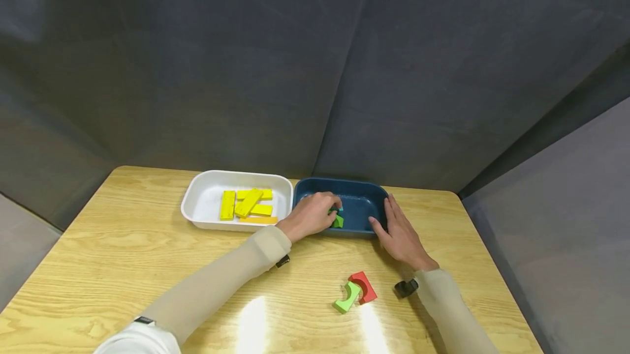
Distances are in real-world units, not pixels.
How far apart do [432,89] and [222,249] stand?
0.56 meters

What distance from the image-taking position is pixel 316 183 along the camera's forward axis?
63.1cm

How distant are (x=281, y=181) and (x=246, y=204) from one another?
121mm

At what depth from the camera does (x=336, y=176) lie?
682mm

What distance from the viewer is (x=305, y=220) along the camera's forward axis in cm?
45.2

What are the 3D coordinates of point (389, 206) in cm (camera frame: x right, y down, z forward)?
(19.8, 7.9, 57.4)

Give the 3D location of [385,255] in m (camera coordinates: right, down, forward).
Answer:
(0.186, 0.208, 0.566)

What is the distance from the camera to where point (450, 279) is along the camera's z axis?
422 millimetres

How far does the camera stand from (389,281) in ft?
1.73

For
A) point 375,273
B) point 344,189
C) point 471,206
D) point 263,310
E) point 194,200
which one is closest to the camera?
point 263,310

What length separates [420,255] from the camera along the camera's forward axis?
0.47 m

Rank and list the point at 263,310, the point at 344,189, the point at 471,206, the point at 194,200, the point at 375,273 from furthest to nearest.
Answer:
the point at 471,206 > the point at 344,189 > the point at 194,200 > the point at 375,273 > the point at 263,310

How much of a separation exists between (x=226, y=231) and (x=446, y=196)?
64.3cm

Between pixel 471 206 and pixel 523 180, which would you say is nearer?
pixel 523 180

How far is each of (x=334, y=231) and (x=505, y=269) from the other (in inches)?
17.58

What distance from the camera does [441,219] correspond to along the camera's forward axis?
650 millimetres

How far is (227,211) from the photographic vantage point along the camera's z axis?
0.58 m

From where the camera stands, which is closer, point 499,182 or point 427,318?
point 427,318

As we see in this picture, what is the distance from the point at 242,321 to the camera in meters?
0.45

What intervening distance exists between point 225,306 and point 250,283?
0.205 feet

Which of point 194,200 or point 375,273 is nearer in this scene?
point 375,273

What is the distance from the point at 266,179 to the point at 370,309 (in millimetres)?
405

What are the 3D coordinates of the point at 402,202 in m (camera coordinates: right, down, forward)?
(0.270, 0.084, 0.679)
